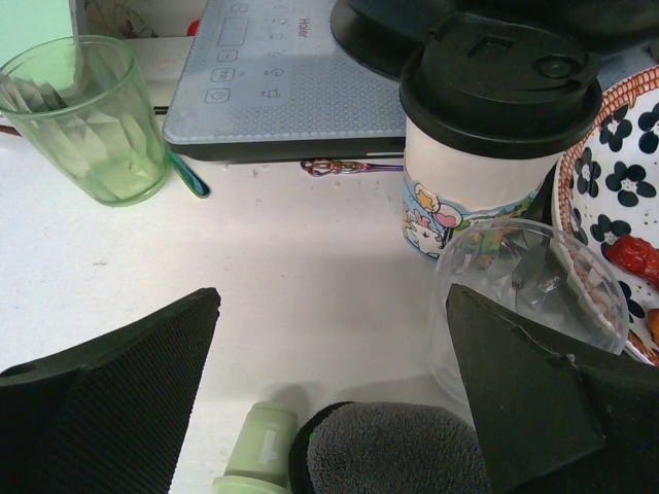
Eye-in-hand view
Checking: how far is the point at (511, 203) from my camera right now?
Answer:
It's about 8in away.
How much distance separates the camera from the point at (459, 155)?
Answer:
Maybe 7in.
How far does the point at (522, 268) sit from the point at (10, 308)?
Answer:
They're about 12in apart.
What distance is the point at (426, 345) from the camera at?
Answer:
9in.
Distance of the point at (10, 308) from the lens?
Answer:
That's 10in.
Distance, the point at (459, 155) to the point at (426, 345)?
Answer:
My estimate is 4in.
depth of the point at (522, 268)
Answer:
Around 8in.
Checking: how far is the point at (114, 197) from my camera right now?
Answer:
I'd say 11in.
